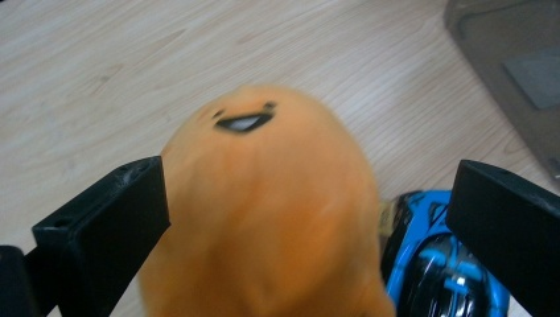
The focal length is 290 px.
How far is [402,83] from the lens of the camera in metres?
0.24

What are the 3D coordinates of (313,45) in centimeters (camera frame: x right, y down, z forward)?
(3.2, -10.7, 27.1)

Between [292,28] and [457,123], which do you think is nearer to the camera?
[457,123]

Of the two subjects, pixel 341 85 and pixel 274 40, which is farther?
pixel 274 40

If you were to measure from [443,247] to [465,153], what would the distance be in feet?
0.28

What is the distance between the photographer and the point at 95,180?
0.787 ft

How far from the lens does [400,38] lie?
263mm

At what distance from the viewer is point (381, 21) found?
0.27 metres

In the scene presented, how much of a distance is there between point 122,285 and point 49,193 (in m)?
0.23

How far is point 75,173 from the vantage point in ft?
0.81

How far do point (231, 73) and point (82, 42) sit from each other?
180mm

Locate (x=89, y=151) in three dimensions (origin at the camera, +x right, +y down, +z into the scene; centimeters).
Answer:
(-17.0, -0.7, 25.3)

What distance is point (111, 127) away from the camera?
260mm

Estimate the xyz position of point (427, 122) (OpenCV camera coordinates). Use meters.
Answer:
(0.117, -0.029, 0.227)

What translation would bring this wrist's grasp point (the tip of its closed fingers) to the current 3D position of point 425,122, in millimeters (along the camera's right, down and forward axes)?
(107, -37, 114)

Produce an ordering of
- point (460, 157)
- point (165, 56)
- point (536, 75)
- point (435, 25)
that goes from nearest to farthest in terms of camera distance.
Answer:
1. point (460, 157)
2. point (536, 75)
3. point (435, 25)
4. point (165, 56)

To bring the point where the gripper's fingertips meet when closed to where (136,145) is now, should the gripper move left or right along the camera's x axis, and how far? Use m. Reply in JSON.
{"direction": "left", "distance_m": 0.135}

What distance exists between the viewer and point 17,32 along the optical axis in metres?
0.33

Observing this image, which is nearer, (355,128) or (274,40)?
(355,128)

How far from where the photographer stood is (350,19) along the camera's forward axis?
0.916 ft

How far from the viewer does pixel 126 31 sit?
30.9cm

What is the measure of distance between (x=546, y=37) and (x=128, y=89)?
0.38 meters

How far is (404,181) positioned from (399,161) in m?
0.02

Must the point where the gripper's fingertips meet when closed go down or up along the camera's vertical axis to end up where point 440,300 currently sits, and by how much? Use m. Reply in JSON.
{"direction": "down", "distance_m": 0.070}

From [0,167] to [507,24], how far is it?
47.5 cm

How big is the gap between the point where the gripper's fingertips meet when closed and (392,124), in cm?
14.6

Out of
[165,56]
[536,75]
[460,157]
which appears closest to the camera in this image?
[460,157]
